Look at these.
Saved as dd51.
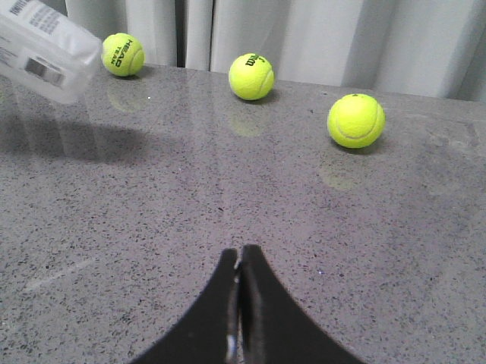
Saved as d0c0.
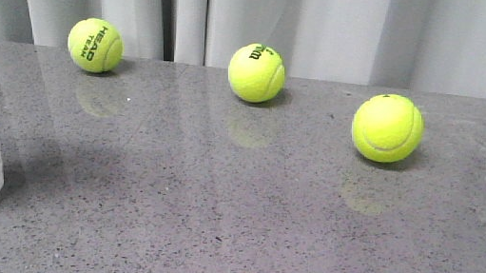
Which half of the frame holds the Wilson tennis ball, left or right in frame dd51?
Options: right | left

right

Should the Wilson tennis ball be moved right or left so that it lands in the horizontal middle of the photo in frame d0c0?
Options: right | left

left

